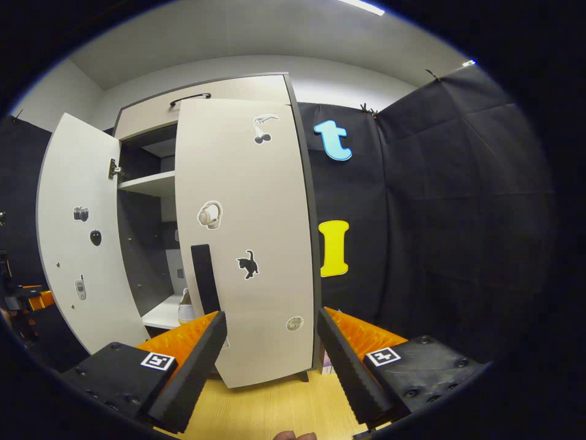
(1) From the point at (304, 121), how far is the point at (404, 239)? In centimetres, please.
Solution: 97.1
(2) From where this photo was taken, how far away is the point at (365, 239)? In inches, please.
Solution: 43.3
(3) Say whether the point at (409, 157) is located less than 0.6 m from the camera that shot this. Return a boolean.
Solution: False
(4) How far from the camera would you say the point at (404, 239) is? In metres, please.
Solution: 1.027
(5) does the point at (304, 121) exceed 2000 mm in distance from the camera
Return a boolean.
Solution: False
